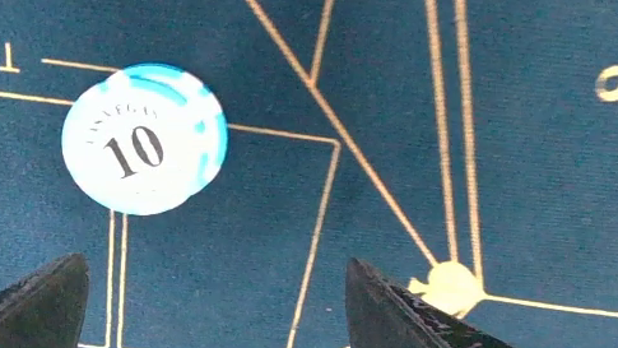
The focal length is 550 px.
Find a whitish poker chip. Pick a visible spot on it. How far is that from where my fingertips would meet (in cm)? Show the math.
Where the fingertips would meet: at (214, 269), depth ≈ 14.9 cm
Whitish poker chip: at (131, 147), depth ≈ 15.0 cm
Forward = object depth − fingertip depth = 15.0 − 14.9 = 0.1 cm
Right of the fingertips ≈ -2.3 cm
Down from the fingertips ≈ -3.3 cm
Distance = √(forward² + right² + down²) = √(0.1² + (-2.3)² + (-3.3)²) = 4.0 cm
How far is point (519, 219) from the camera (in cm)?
16.6
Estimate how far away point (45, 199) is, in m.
0.166
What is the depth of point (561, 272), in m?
0.175
